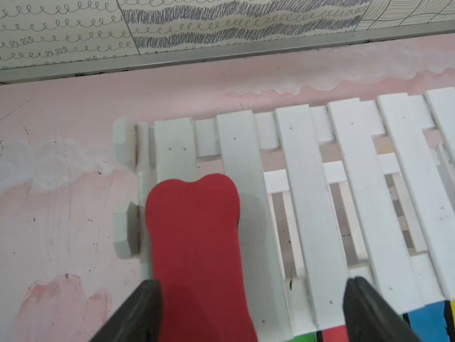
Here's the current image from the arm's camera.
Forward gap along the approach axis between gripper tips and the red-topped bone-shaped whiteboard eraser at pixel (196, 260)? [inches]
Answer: Still 0.4 inches.
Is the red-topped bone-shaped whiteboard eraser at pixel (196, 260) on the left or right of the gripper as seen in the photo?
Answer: I'd say left.
